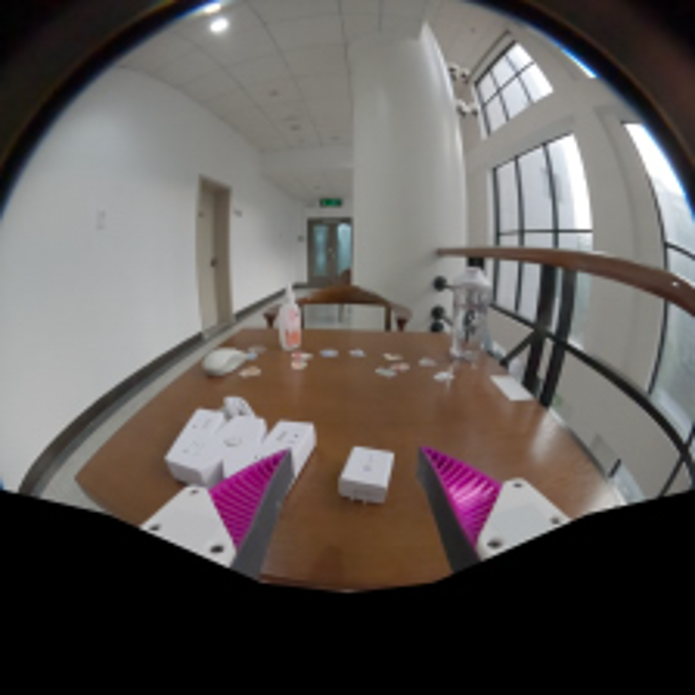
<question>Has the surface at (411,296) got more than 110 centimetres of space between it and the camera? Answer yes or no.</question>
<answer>Yes</answer>
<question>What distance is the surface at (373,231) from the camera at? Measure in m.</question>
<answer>Approximately 1.661 metres</answer>
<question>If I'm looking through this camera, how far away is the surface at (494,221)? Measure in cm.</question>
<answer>Approximately 544.2 centimetres</answer>
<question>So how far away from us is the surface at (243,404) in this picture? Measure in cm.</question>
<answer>Approximately 34.7 centimetres</answer>
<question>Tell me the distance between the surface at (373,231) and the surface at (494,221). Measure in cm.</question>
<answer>Approximately 561.1 centimetres</answer>
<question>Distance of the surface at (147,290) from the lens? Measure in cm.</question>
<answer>Approximately 198.6 centimetres</answer>
